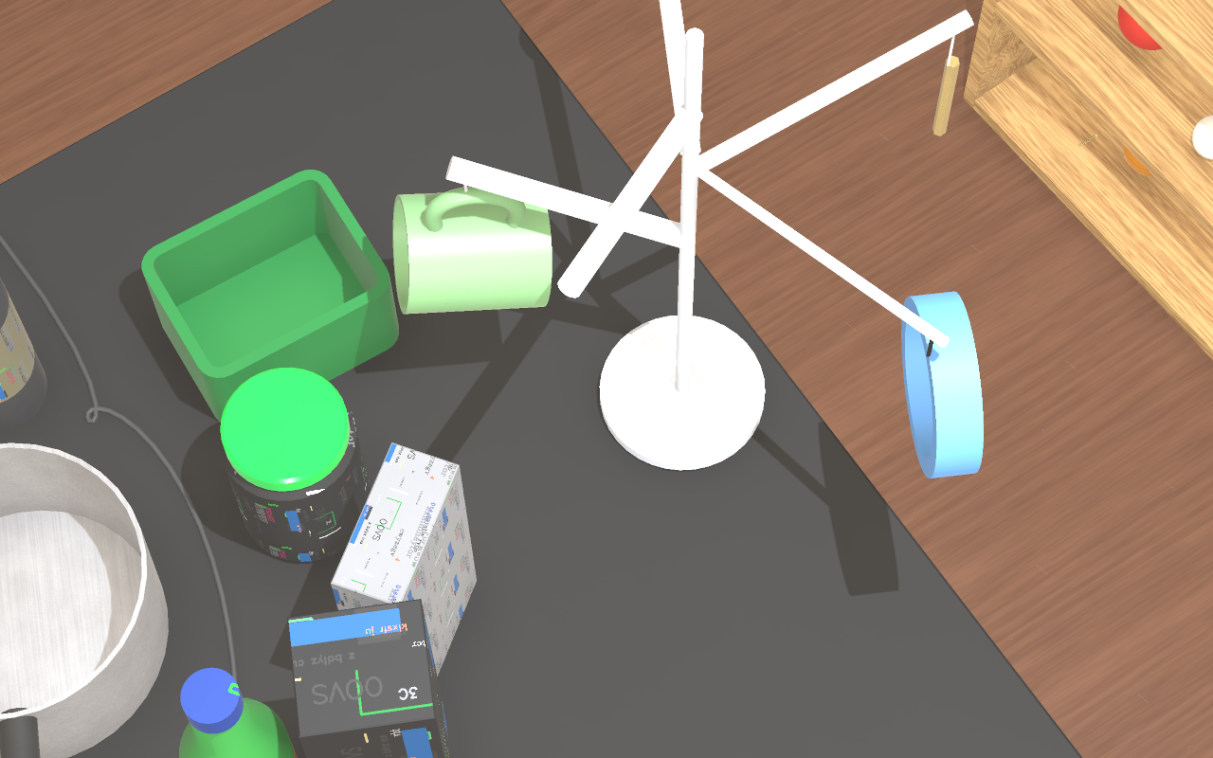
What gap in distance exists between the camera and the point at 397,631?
1430 millimetres

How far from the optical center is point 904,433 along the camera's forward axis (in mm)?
2717

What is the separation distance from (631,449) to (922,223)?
119.8cm

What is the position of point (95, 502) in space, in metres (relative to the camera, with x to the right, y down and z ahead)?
(-0.309, 0.075, 1.637)

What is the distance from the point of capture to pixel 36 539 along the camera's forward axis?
5.463ft

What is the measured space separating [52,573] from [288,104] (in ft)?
1.171

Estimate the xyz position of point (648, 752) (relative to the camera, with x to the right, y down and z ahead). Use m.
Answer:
(0.025, 0.222, 1.608)

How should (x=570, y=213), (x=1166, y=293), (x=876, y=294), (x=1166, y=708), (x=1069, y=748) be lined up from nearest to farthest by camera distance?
(x=876, y=294), (x=570, y=213), (x=1069, y=748), (x=1166, y=708), (x=1166, y=293)

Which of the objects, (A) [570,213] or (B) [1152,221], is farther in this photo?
(B) [1152,221]

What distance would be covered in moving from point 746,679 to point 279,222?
16.28 inches

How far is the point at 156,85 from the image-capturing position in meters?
2.898

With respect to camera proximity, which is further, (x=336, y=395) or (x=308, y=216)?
(x=308, y=216)

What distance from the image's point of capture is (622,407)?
1687 millimetres

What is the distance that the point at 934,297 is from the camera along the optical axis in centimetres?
139.5

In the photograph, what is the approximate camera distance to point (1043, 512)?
8.791ft

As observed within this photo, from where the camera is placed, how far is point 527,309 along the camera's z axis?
1.733 m

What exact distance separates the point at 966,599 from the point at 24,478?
4.066ft
